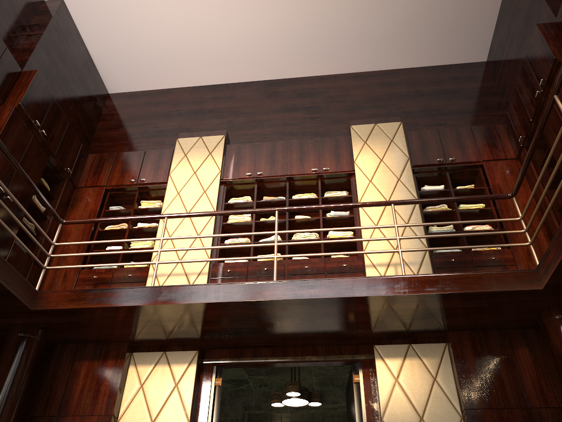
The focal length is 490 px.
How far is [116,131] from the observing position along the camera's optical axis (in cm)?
672

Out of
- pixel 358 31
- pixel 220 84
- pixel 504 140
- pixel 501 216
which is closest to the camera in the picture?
pixel 501 216

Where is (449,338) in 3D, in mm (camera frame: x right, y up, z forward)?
(1362, -1025, 3927)

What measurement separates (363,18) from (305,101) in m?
1.27

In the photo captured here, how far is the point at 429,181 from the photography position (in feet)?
17.8

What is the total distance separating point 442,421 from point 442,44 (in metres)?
4.89

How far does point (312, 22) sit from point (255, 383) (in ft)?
14.7

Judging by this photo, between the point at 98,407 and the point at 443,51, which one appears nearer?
the point at 98,407

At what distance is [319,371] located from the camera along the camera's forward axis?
16.4 feet

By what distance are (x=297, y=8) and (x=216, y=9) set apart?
1.03 meters

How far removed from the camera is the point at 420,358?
3956 mm

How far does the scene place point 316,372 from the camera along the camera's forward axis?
16.5 feet

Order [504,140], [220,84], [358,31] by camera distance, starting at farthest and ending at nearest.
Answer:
[220,84] → [358,31] → [504,140]

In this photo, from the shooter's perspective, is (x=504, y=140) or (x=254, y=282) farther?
(x=504, y=140)

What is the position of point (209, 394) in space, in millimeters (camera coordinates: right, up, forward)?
(-602, -1543, 4091)

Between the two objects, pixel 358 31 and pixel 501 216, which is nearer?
pixel 501 216

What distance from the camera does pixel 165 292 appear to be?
374 cm

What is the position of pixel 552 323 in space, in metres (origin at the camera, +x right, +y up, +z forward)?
(2.00, -0.83, 3.58)

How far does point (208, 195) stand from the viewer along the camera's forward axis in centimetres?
530

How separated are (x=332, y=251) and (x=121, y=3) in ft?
13.5

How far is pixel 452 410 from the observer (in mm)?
3674

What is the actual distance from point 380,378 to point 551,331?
1310 mm

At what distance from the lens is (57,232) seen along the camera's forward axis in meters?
4.29
